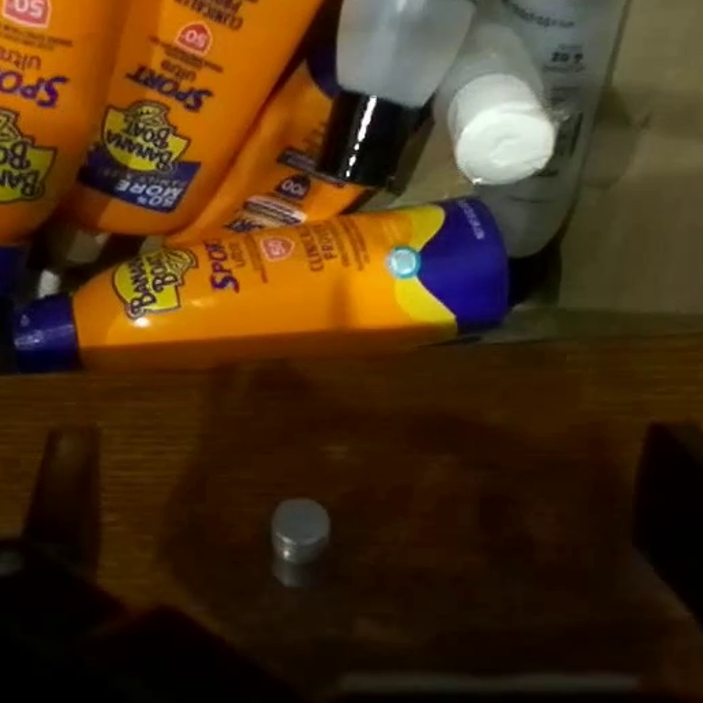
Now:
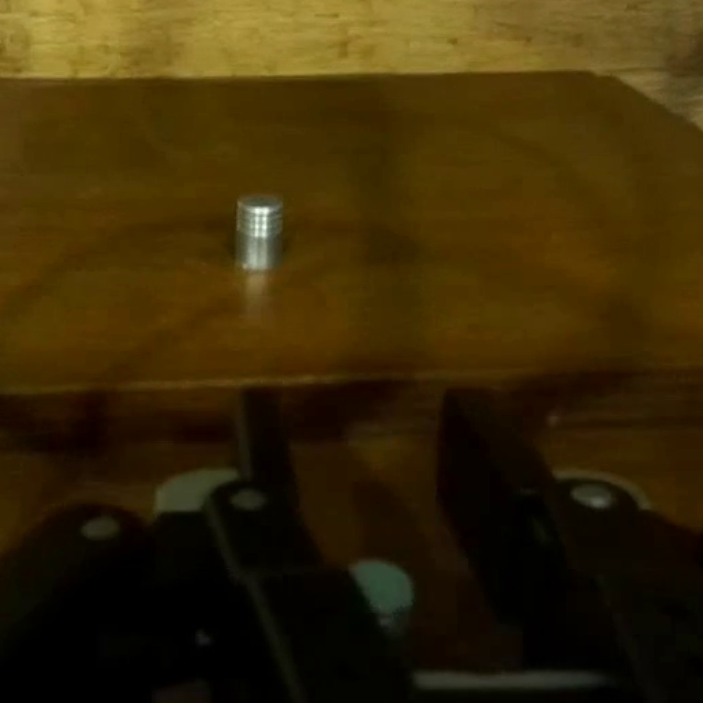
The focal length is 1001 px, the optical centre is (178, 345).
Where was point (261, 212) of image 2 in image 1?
moved
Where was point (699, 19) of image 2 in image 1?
out of view
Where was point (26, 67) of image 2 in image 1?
out of view
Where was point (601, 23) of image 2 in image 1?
out of view
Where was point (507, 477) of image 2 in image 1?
on the gripper
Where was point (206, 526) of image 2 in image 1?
on the gripper
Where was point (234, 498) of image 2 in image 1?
on the gripper
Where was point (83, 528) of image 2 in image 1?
on the gripper
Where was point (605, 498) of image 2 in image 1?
on the gripper
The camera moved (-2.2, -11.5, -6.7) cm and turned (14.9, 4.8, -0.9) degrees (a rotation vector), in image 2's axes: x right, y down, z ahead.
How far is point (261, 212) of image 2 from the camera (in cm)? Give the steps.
Match in image 1: it moved, so can't triangulate
Estimated depth ~ 24.6 cm
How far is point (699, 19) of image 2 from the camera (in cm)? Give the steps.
Match in image 1: out of view, so can't triangulate
Estimated depth ~ 114.0 cm
